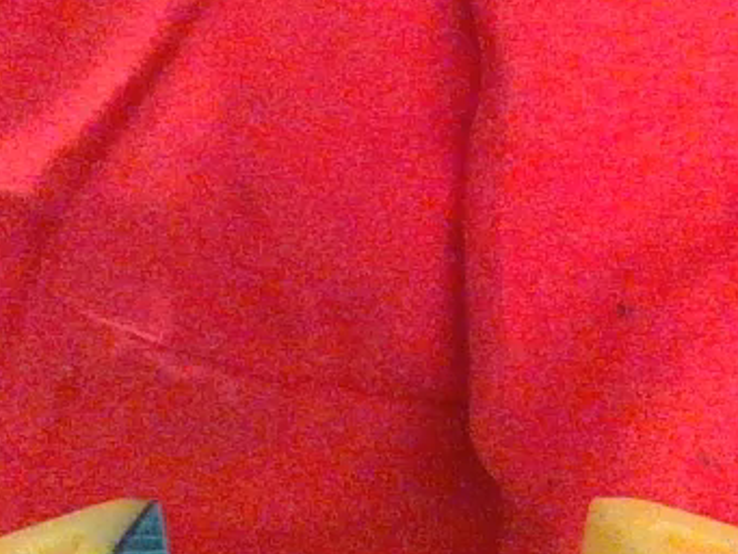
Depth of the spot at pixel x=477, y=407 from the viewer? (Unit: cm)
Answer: From the viewpoint of this photo, the spot at pixel x=477, y=407 is 12.2cm away.
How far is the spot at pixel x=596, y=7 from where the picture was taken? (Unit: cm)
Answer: The camera sees the spot at pixel x=596, y=7 at a depth of 12.3cm.
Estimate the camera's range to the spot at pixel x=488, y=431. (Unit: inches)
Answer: The spot at pixel x=488, y=431 appears at a camera distance of 4.8in.
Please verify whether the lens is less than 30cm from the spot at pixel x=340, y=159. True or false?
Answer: true
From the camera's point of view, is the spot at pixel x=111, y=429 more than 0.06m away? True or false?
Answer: true
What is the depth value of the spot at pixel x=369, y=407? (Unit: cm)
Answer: Along the camera's viewing axis, the spot at pixel x=369, y=407 is 12.6cm out.
